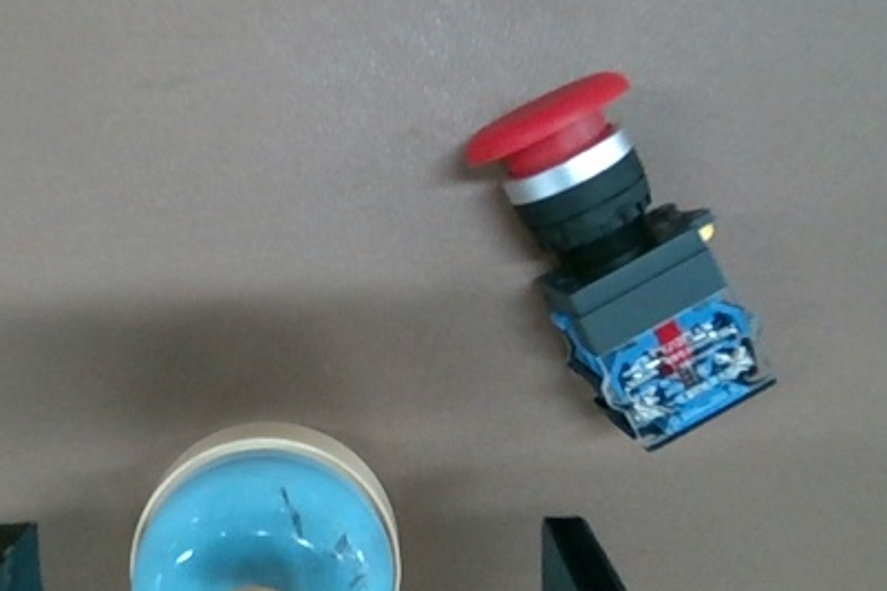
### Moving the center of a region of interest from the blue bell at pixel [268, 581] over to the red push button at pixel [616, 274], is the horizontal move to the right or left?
right

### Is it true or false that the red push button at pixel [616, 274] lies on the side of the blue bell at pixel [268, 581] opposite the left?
true

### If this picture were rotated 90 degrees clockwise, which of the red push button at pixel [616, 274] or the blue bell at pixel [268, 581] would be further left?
the blue bell

